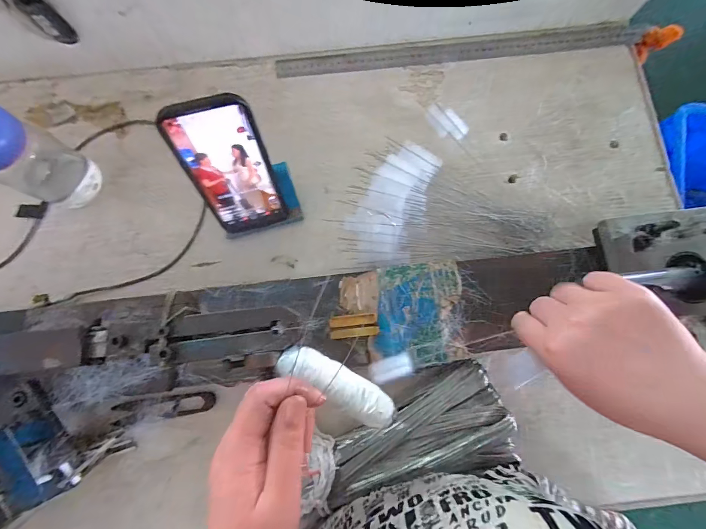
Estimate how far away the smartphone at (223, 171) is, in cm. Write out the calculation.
Opposite edges: (196, 98), (247, 231)
Physical span across the view ≈ 14.9 cm
Span in pixels = sqrt((247 - 196)^2 + (231 - 98)^2) = 142 px
Focal length ≈ 340 px
Depth = focal length * physical span / span in pixels = 340 * 14.9 / 142 = 35.7 cm
